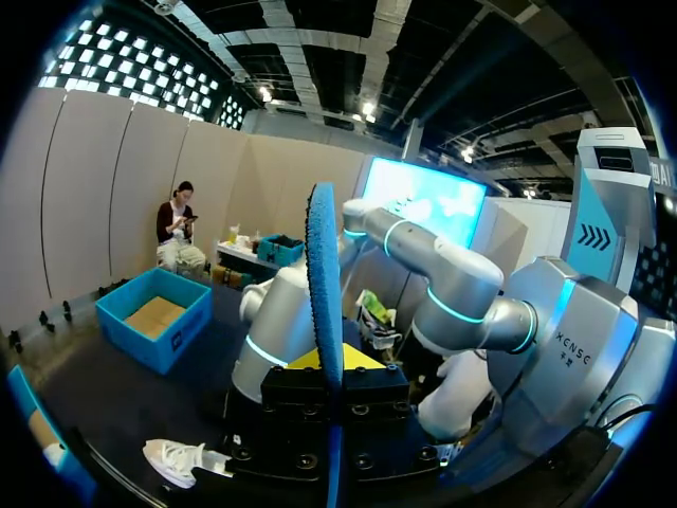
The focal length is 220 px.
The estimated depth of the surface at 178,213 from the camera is 1.9 meters.
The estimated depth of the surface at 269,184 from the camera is 2.4 meters.
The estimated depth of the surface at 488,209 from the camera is 2.0 meters.
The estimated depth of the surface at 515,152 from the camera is 4.0 meters.
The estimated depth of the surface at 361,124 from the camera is 5.7 meters.
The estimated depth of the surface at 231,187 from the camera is 2.5 meters.
